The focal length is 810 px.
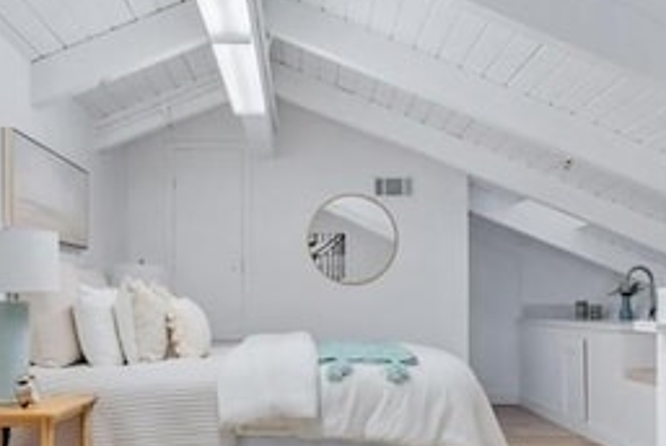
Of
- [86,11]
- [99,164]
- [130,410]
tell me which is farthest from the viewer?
[99,164]

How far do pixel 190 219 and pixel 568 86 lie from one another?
3.23 m

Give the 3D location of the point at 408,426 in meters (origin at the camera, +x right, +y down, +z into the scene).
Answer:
(0.31, 0.85, 3.29)

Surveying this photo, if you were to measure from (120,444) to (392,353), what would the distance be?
4.49 ft

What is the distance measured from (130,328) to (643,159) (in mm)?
2705

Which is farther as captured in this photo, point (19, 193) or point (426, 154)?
point (426, 154)

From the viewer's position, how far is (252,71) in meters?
4.50

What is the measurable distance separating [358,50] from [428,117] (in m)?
1.31

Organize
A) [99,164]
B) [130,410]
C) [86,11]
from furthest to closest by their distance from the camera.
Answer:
[99,164] → [86,11] → [130,410]

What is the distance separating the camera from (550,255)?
25.8ft

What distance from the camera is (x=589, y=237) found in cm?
679

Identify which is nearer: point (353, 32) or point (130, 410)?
point (130, 410)

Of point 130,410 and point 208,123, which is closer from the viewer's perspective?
point 130,410

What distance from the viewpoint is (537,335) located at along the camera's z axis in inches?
286

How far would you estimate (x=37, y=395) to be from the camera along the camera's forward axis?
3220 millimetres

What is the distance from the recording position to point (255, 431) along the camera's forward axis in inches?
131

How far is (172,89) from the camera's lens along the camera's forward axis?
5.68 metres

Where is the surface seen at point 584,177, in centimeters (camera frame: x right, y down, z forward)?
(166, -28, 539)

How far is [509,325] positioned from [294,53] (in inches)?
147

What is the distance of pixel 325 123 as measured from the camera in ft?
20.9

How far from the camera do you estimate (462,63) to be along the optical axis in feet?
14.5

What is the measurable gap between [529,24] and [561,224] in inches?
166

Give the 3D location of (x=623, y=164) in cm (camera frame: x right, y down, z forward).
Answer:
(150, -29, 424)
